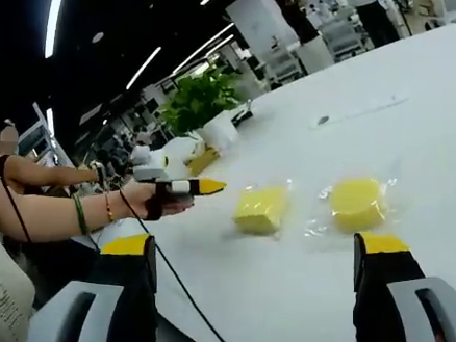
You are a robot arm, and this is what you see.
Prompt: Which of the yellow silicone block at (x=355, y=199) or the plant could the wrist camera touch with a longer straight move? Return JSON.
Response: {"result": "the plant"}

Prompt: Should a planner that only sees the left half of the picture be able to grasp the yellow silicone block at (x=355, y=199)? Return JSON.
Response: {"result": "no"}

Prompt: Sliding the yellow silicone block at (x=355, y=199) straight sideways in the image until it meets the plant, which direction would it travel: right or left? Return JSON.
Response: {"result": "left"}

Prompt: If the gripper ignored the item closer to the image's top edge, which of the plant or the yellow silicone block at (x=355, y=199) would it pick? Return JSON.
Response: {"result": "the yellow silicone block"}

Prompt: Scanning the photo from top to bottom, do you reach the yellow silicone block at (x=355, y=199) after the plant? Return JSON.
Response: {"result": "yes"}

